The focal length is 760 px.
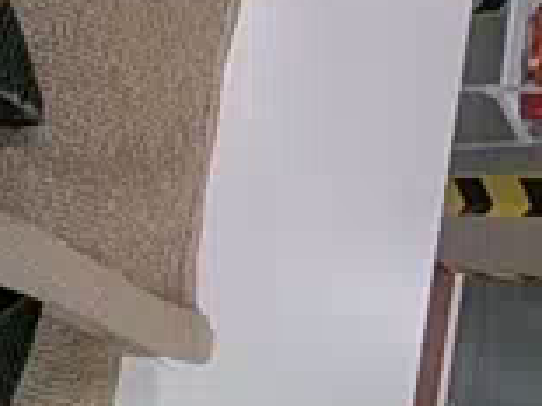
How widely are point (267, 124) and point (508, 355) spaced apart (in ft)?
12.576

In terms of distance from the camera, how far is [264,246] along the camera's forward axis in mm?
327

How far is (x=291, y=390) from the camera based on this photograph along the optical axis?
1.132 feet

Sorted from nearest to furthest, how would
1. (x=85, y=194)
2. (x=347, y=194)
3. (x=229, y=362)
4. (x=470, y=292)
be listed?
(x=85, y=194) < (x=229, y=362) < (x=347, y=194) < (x=470, y=292)

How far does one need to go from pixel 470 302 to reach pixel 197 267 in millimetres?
3201

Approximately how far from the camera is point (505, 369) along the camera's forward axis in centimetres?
382.8

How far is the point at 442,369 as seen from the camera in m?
2.999

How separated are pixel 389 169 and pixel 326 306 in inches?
3.85

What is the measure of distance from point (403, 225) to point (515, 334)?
3.816 meters

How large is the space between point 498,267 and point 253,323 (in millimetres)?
2553

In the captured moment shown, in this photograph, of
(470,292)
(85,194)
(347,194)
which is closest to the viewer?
(85,194)

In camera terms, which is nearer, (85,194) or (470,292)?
(85,194)

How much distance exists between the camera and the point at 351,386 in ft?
1.284

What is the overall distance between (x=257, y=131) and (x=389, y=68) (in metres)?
0.136

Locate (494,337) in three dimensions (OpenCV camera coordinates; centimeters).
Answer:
(109.1, 65.7, 365.5)

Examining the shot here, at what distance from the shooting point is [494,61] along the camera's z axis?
2.276 metres

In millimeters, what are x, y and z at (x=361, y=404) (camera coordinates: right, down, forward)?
(48, 107, 401)

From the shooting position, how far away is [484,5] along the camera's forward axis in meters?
2.366

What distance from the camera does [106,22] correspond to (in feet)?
0.780

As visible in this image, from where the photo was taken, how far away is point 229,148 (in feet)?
1.004

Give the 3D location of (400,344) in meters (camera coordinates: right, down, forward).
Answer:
(0.075, 0.082, 0.439)

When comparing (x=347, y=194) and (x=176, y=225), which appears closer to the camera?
(x=176, y=225)

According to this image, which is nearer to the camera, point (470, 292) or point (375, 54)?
point (375, 54)
